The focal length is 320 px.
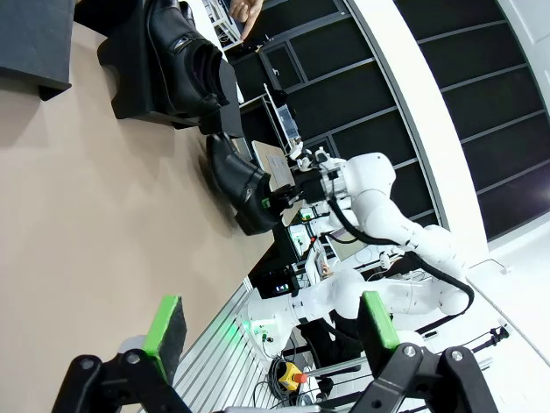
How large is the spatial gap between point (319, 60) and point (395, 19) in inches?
55.99

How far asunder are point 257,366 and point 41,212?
0.84 m

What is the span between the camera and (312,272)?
2.26 metres

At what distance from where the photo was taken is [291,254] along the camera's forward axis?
6.666ft

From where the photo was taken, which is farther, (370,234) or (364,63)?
(364,63)

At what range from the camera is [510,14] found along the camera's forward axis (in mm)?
3456

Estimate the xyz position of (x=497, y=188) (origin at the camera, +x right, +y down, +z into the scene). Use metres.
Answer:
(3.314, -0.278, 3.927)

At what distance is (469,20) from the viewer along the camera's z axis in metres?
3.75

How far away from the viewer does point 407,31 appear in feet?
13.26

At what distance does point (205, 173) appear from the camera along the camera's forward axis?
779mm

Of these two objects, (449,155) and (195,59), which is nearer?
(195,59)

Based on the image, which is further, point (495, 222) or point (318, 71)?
point (318, 71)

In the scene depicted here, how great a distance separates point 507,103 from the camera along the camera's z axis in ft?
12.27

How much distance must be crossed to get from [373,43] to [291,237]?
3.79 m

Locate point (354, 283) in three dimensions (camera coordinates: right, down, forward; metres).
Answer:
(0.229, 0.222, 0.879)

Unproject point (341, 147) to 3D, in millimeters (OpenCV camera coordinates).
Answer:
(1017, -905, 4761)

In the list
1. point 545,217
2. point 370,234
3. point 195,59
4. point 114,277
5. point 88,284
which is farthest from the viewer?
point 545,217

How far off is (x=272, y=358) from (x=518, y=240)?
15.504 ft

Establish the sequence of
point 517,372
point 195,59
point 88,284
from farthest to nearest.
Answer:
point 517,372
point 195,59
point 88,284

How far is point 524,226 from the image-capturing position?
3.83 metres

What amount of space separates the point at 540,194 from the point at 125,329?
553.0cm

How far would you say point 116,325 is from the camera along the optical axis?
0.33 metres

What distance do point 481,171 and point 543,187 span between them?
1.24m
